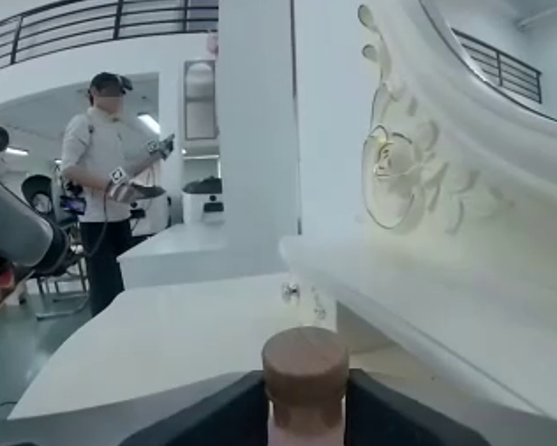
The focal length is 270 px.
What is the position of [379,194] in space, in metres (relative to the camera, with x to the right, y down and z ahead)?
(0.125, -0.036, 0.315)

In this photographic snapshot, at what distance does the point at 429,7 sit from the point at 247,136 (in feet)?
2.192

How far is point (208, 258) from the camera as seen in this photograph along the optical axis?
2.833 ft

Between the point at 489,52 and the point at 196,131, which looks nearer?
the point at 489,52

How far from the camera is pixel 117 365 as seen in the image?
23.5cm

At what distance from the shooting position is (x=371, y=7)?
0.924ft

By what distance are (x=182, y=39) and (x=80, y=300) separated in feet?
10.071

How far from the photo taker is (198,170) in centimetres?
246.8

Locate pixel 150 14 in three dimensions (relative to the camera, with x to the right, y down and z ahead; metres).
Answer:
(-1.599, -2.550, 2.712)

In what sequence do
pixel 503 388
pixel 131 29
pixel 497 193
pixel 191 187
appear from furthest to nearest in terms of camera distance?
1. pixel 131 29
2. pixel 191 187
3. pixel 497 193
4. pixel 503 388

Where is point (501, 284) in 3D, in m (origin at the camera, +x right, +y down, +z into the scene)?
(0.166, 0.044, 0.157)

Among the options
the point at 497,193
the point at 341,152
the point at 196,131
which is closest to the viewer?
the point at 497,193

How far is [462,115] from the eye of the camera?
0.583 feet

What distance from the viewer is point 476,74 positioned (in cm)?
18.5

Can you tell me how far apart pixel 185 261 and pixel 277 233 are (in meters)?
0.317

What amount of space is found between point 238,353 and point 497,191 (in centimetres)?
28.2

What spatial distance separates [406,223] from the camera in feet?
0.903

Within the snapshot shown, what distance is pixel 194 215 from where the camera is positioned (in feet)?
7.191

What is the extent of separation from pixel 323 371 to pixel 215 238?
3.368 ft

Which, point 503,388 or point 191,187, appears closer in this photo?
point 503,388

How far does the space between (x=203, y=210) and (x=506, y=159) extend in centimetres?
218.6

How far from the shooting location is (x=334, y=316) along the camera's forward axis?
225 mm

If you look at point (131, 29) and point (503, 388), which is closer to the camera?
point (503, 388)
